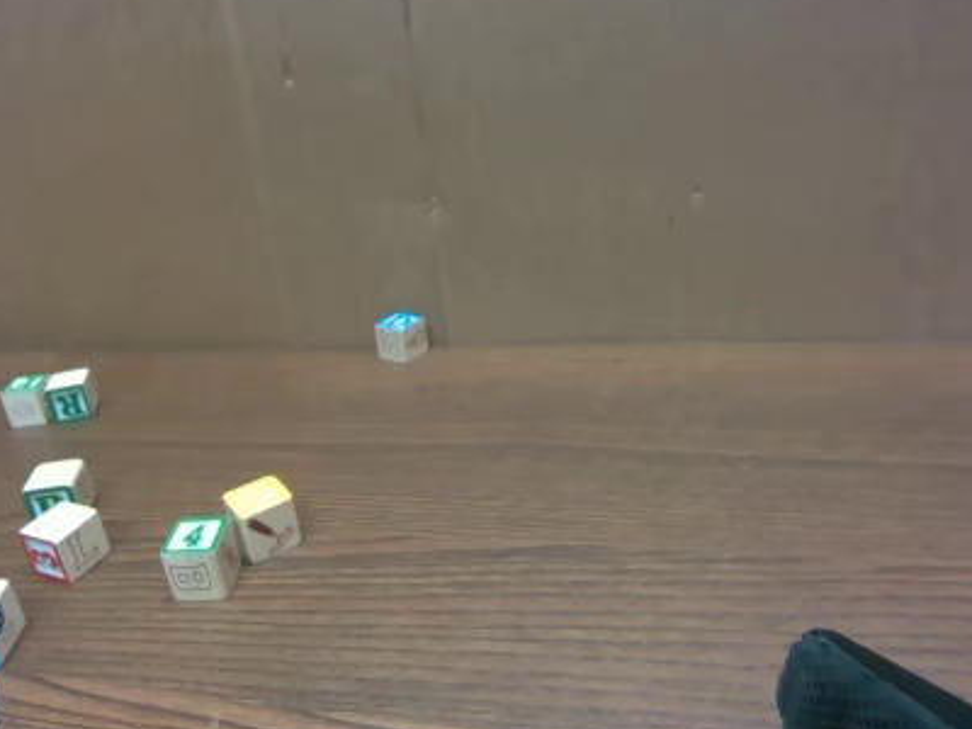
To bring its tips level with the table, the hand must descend 18 cm.
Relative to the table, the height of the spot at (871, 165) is 13 cm.
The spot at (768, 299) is 3 cm above the table.
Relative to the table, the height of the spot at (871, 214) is 9 cm.
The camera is 26 cm above the table.
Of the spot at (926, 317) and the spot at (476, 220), the spot at (926, 317) is lower.
